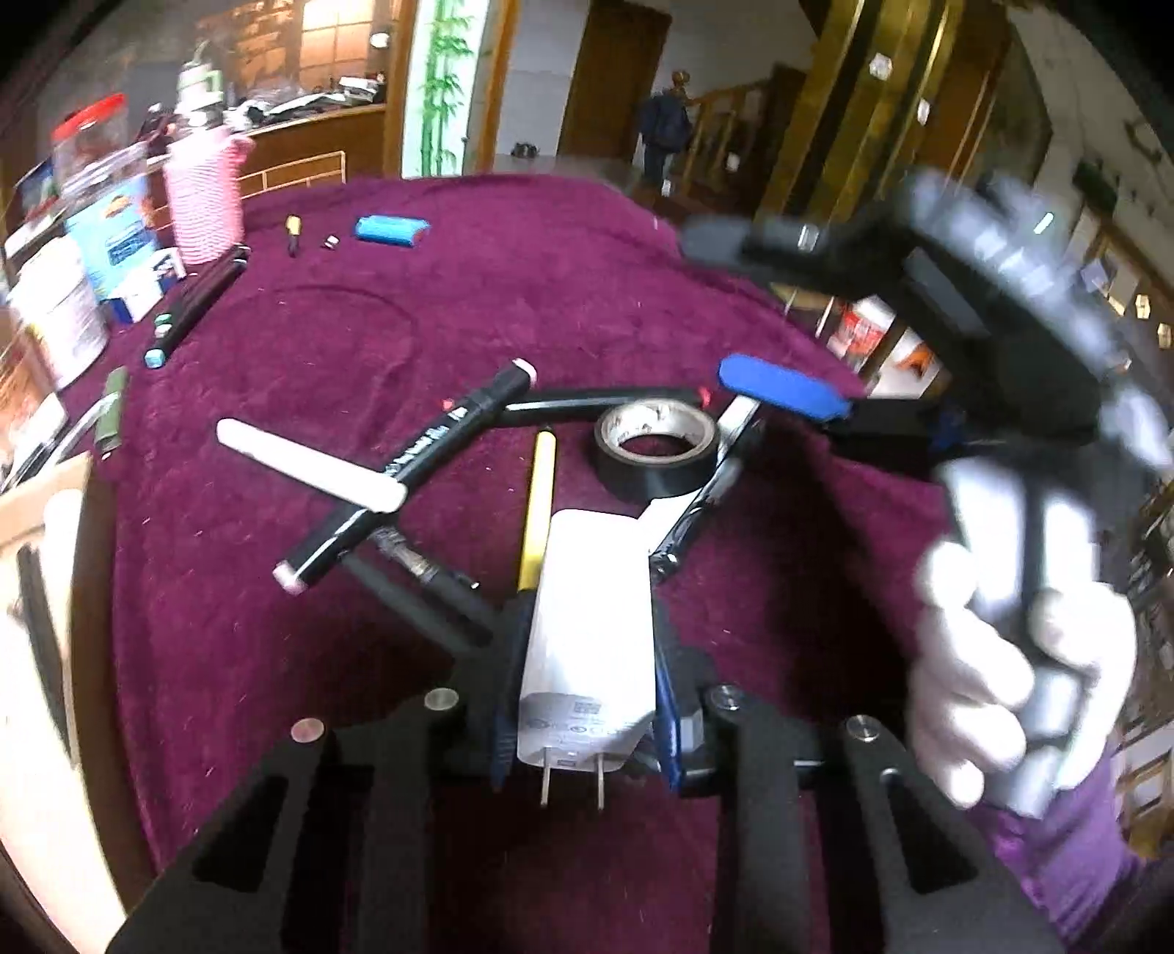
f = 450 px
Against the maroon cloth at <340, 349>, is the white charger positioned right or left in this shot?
right
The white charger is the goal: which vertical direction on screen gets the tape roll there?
down
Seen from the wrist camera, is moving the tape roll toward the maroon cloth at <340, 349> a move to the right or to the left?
left
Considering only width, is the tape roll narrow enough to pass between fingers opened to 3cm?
no
